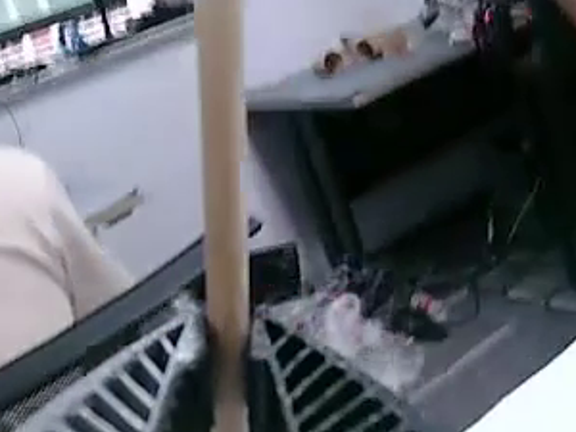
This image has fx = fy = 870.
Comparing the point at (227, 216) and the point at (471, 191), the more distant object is the point at (471, 191).
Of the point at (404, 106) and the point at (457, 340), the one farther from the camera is the point at (404, 106).
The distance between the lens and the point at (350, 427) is 0.10 m.
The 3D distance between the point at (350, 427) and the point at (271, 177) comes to 1.93 m.
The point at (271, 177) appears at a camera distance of 2.03 m.
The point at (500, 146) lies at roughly 2.08 m from the camera.
